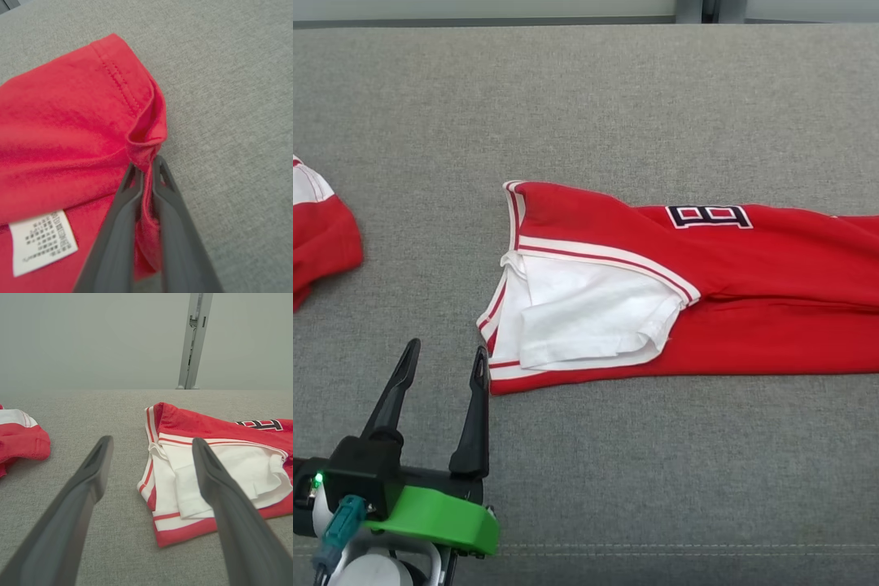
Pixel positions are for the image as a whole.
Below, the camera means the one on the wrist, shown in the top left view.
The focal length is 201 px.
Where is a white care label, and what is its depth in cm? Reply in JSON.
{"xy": [42, 242], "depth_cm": 9.3}
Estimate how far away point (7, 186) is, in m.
0.10
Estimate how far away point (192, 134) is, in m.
0.11
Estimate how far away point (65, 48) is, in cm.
16.7
